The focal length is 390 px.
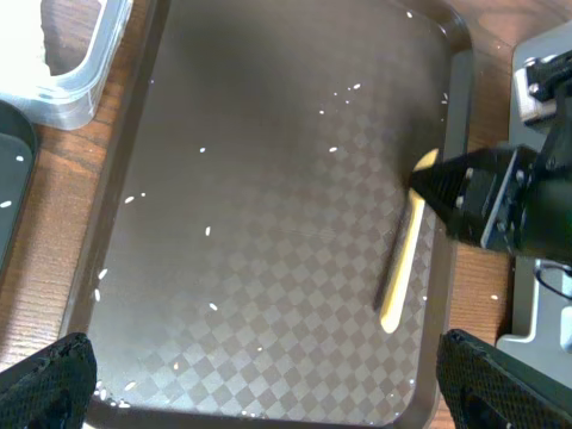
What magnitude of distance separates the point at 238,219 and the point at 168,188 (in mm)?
57

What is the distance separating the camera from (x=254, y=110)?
0.309m

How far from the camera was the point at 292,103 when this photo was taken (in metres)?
0.323

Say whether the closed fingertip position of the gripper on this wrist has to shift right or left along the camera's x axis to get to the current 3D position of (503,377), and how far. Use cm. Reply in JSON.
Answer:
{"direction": "right", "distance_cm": 4.6}

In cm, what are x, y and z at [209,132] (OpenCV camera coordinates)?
(-5.9, -6.2, 29.2)

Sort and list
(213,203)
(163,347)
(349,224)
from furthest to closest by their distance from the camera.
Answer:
(349,224)
(213,203)
(163,347)

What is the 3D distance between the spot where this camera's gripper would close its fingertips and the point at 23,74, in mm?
173

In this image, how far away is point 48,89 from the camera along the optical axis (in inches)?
7.04

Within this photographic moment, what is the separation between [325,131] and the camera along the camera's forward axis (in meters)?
0.332

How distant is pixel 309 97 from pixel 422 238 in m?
0.164

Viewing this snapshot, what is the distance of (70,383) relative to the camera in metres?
0.083

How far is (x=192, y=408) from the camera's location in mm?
269

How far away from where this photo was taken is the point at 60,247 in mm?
247

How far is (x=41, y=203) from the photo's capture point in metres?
0.245

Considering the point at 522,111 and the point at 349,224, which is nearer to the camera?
the point at 522,111

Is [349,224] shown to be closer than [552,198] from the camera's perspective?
No

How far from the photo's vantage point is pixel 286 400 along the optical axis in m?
0.297

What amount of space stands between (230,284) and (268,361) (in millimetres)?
67

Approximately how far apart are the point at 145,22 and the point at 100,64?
0.415 feet

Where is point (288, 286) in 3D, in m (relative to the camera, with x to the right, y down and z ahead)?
(0.002, 0.057, 0.306)

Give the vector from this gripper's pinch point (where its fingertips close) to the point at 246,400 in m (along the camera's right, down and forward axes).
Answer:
(-0.023, 0.104, 0.190)

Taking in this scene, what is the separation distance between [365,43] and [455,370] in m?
0.334

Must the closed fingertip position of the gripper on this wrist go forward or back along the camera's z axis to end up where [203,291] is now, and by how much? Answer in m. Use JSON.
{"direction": "forward", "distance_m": 0.185}

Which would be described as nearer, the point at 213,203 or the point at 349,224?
the point at 213,203

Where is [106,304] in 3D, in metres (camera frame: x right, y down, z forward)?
(-0.121, 0.061, 0.253)

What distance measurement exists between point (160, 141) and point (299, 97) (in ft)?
0.401

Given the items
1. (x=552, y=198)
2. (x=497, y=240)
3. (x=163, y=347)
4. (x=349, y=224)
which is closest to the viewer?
(x=552, y=198)
